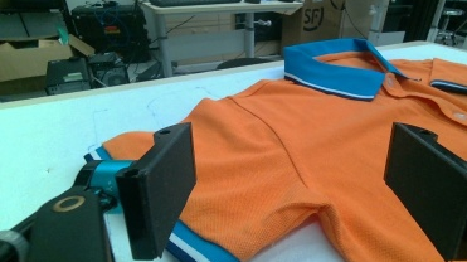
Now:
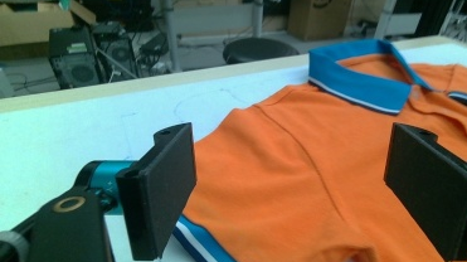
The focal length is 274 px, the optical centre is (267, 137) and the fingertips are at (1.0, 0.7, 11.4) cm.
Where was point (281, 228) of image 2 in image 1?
[241, 198]
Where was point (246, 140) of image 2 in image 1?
[214, 125]
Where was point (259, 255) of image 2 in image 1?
[214, 220]
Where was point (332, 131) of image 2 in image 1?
[305, 116]
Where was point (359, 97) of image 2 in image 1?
[334, 87]
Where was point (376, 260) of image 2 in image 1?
[337, 217]
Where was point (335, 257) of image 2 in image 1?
[291, 215]
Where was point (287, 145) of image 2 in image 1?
[257, 129]
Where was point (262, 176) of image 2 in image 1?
[227, 155]
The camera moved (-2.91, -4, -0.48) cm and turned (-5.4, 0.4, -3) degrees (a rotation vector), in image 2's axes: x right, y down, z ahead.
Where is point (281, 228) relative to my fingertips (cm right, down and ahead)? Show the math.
In image 1: (241, 198)
Lens distortion: small
With the camera's turn undone = (241, 198) rotated by (5.4, -0.4, 3) degrees = (237, 170)
Parallax in y = 170 - 228 = -58 px
Pixels from centre = 170 - 137 = 33 px
Depth = (focal length * move down - pixels from centre * move ahead) / parallax = (274 * (-4) - 33 * (-0.48)) / (-58) = (-1096 - (-15.84)) / (-58) = -1080.16 / (-58) = 18.6 cm
Right of the camera = (x - centre x) * depth / focal length = (281 - 267) * 18.6 / 274 = 1.0 cm
Down from the camera = (y - centre y) * depth / focal length = (228 - 137) * 18.6 / 274 = 6.2 cm
From the fingertips = (right, down, depth) - fingertips = (1.0, 6.2, 18.6) - (1.0, 0.7, 11.4) = (0.0, 5.5, 7.2) cm
Would closing now pinch that exact spot? no
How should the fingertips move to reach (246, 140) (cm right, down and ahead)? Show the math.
In image 1: (214, 125)
Lens distortion: small
With the camera's turn undone = (214, 125) rotated by (5.4, -0.4, 3) degrees = (213, 96)
Parallax in y = 96 - 140 = -44 px
Pixels from centre = 96 - 137 = -41 px
Depth = (focal length * move down - pixels from centre * move ahead) / parallax = (274 * (-4) - (-41) * (-0.48)) / (-44) = (-1096 - 19.68) / (-44) = -1115.68 / (-44) = 25.4 cm
Right of the camera = (x - centre x) * depth / focal length = (246 - 267) * 25.4 / 274 = -1.9 cm
Down from the camera = (y - centre y) * depth / focal length = (140 - 137) * 25.4 / 274 = 0.3 cm
From the fingertips = (right, down, depth) - fingertips = (-1.9, 0.3, 25.4) - (1.0, 0.7, 11.4) = (-2.9, -0.4, 14.0) cm
Would closing now pinch that exact spot? no
